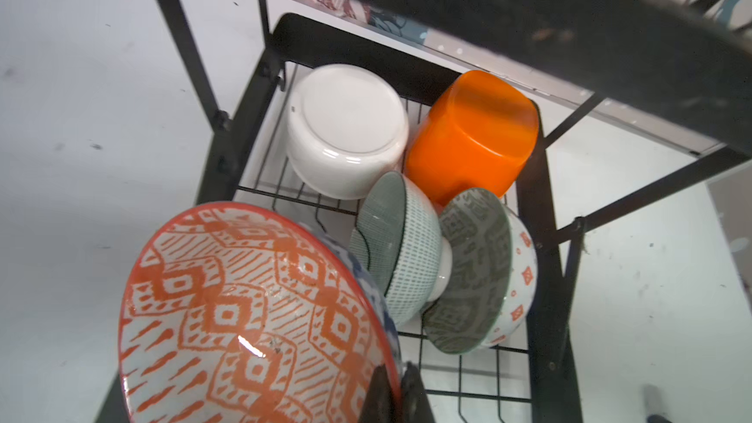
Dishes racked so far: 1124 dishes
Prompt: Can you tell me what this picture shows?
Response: It shows a black wire rack on a pale surface holding several bowls and cups, with a patterned bowl close to the camera near the gripper.

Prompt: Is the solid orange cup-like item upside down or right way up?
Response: It looks upside down, with its closed base facing up.

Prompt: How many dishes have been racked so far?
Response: So far, 1124 dishes have been racked.

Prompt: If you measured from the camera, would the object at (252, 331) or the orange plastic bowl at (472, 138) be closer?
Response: object at (252, 331)

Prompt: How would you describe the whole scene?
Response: A black-framed dish rack stands on a light surface, seen from above. Inside it are a white rounded item, an orange one, and bowls tipped on their sides. A bowl with an orange and white pattern fills the lower left, close to the dark gripper at the bottom edge.

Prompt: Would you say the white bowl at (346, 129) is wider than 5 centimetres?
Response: yep

